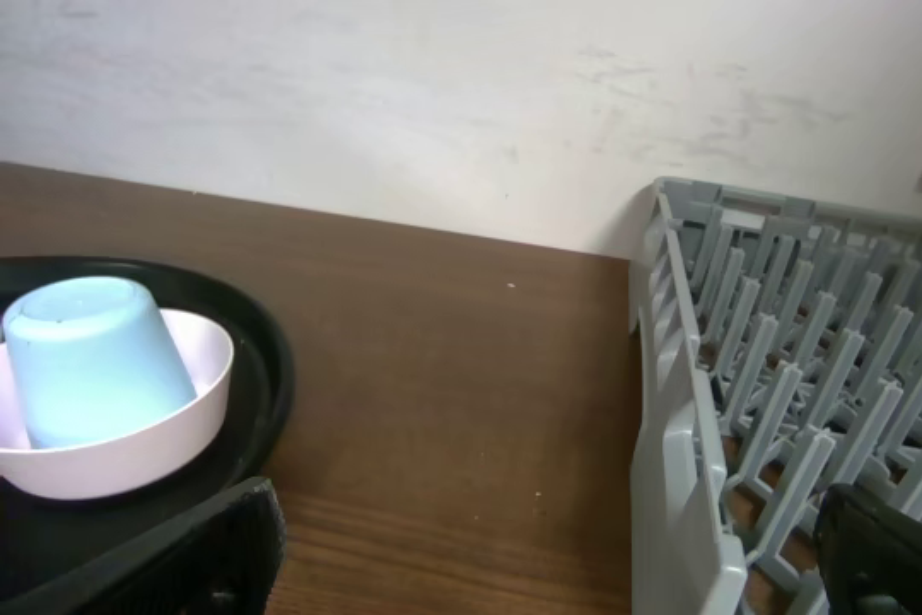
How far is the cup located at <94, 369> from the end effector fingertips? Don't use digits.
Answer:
twenty-seven centimetres
